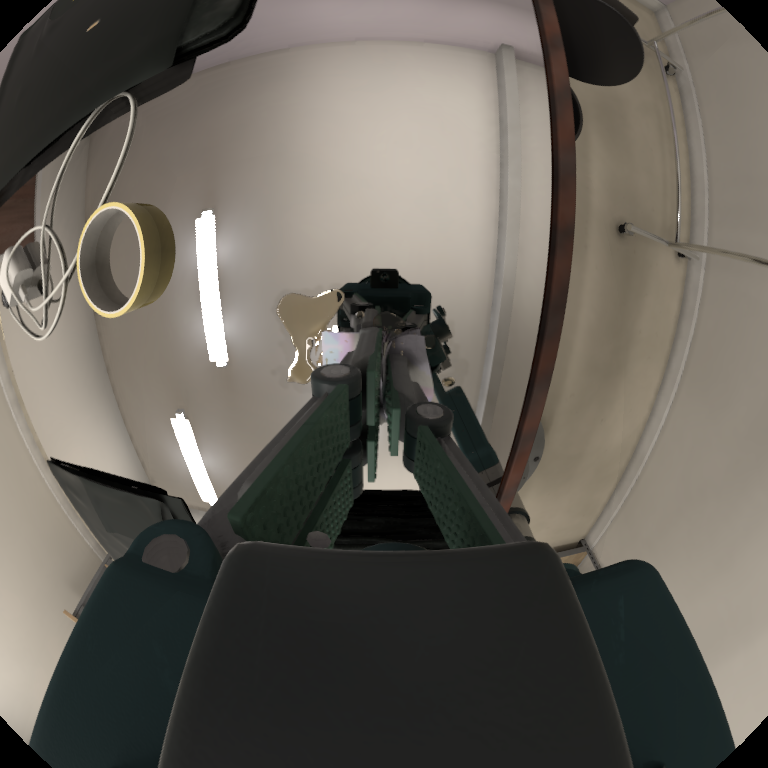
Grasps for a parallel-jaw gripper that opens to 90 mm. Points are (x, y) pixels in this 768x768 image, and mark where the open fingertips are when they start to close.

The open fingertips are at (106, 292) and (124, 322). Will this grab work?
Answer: No

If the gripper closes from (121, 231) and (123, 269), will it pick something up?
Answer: No

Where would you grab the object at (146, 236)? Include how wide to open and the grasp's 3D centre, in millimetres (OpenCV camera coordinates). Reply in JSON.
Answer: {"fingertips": [[119, 227], [121, 189]], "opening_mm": 29, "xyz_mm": [-192, -128, 136]}

